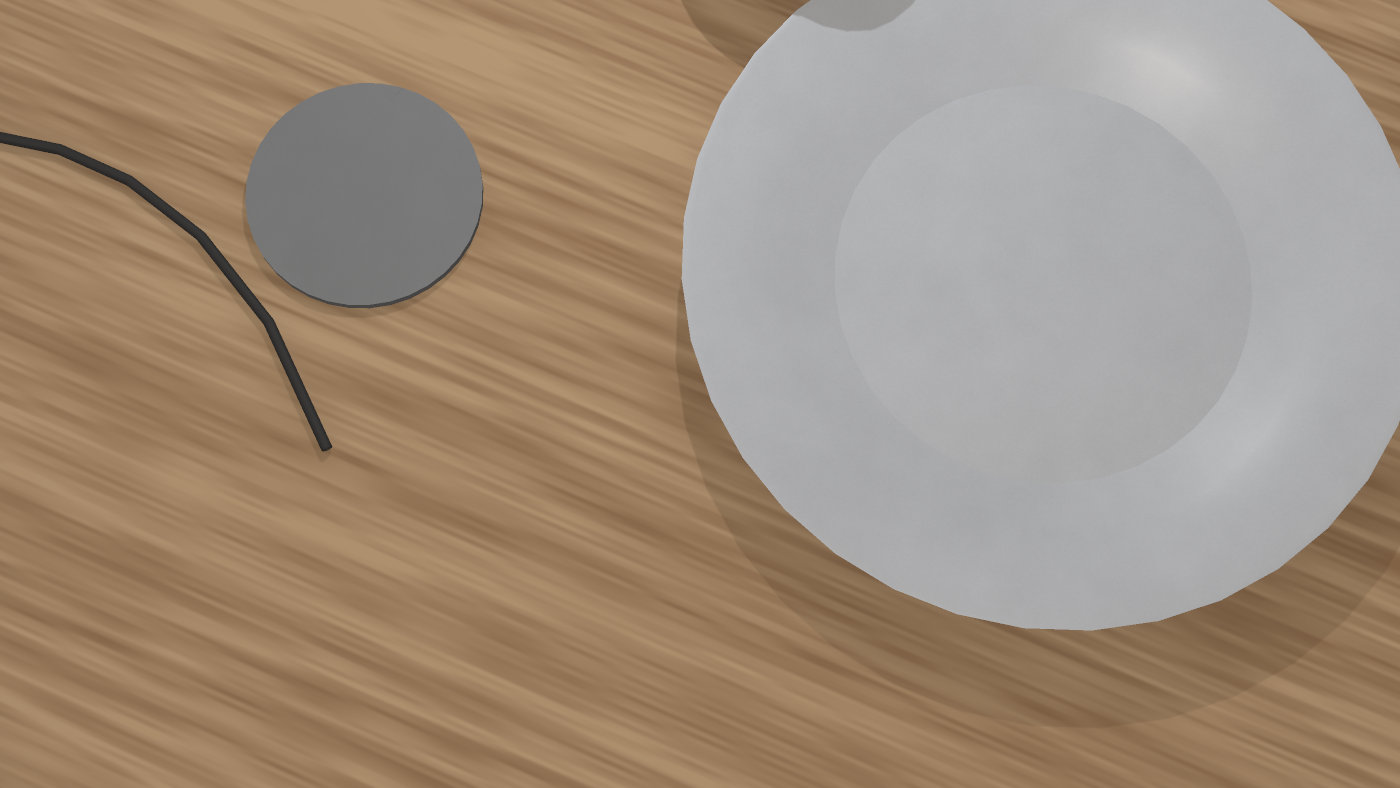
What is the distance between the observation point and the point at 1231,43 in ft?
2.55

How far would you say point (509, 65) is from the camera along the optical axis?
0.79 meters

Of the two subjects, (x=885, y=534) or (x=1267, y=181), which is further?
(x=1267, y=181)

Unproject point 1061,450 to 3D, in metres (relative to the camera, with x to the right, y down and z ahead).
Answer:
(0.130, 0.020, 0.748)

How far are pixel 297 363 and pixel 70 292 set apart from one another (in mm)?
89

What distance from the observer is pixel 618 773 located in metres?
0.72

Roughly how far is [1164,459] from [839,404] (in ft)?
0.39

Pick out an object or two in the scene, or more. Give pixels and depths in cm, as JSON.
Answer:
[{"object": "plate", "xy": [1050, 296], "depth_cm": 76.4}]

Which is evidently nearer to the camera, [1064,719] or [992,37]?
[1064,719]

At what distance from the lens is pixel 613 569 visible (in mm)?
739

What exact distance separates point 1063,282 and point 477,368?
8.58 inches

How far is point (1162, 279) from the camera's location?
0.77m

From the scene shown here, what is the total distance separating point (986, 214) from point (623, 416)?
0.508 feet

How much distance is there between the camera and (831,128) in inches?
30.47

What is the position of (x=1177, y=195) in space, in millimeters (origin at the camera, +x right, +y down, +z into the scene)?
(178, -74, 775)

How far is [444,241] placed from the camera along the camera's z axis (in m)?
0.77

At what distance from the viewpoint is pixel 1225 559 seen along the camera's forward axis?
0.72 meters
